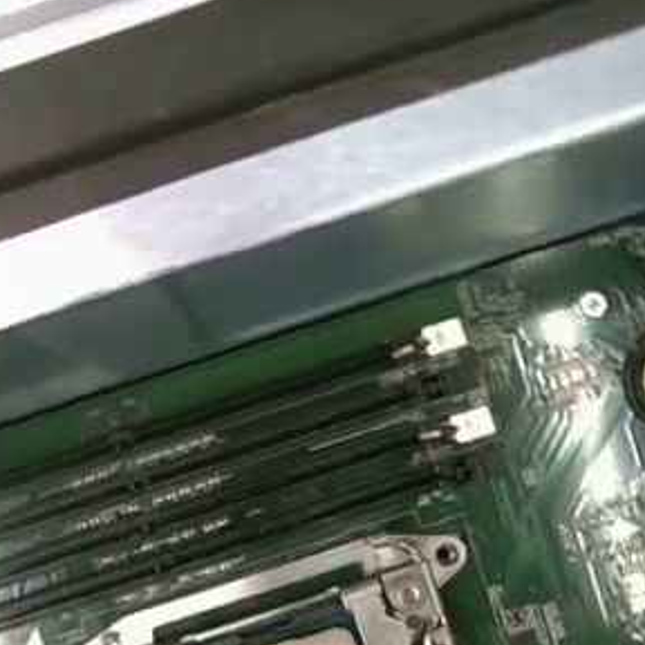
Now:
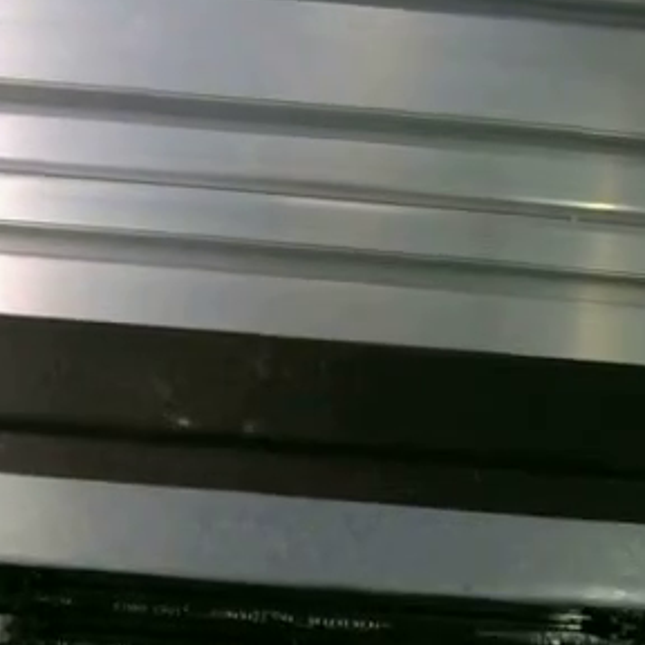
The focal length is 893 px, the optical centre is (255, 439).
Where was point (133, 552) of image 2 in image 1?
moved
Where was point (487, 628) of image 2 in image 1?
[316, 440]
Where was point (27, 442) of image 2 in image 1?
moved
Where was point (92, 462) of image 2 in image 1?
moved
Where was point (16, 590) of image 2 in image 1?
out of view
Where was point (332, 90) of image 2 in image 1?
out of view
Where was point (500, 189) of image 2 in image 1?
hidden
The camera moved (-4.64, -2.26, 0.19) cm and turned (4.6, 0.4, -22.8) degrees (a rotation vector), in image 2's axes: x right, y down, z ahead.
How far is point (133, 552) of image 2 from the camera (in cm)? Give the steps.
Same point in image 1: it moved, so can't triangulate
Depth by eye ≈ 6.6 cm
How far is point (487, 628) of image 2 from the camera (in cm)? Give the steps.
Same point in image 1: (316, 440)
Lens distortion: small
Corrected for the turn = (316, 440) rotated by (-4.6, -0.4, 22.8) degrees = (291, 532)
Disparity in x = 291 − 487 = -196 px
Pixels from centre = 291 − 255 = 36 px
Depth = (focal length × move right − pixels from centre × move ahead) ÷ disparity = (893 × (-4.64) − 36 × 0.19) ÷ (-196) = (-4143.52 − 6.84) ÷ (-196) = -4150.36 ÷ (-196) = 21.2 cm
